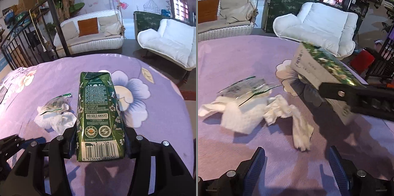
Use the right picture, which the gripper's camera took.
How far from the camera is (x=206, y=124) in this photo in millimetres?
131

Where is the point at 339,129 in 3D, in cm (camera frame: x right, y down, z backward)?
(6.6, 4.7, -18.1)

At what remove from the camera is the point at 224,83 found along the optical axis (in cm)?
18.2

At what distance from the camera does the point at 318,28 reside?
1465 mm

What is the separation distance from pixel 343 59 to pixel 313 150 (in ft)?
6.112

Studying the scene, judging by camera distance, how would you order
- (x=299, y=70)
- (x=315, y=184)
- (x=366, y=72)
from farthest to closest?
(x=366, y=72)
(x=299, y=70)
(x=315, y=184)

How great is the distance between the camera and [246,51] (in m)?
0.246

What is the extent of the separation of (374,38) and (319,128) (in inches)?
107.97

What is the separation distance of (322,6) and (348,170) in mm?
1963

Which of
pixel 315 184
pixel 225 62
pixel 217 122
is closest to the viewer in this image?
pixel 315 184

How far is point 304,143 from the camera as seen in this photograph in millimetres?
145

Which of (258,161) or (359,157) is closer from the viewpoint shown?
(258,161)

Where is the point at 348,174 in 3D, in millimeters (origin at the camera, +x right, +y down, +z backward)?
(34, 47, -66)

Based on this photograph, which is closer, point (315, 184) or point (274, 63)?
point (315, 184)

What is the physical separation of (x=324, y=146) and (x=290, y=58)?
0.186 metres

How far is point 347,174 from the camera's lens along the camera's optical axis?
2.57 inches

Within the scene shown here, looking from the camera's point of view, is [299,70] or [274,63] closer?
[299,70]

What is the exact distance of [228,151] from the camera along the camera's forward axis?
0.119 m

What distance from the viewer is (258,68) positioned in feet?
0.730

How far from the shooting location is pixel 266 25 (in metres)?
1.790

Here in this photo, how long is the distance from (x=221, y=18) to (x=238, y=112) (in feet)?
5.037

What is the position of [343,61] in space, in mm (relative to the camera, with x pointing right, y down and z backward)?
(663, -538, -1702)

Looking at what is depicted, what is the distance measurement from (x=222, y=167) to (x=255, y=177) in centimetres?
5.5
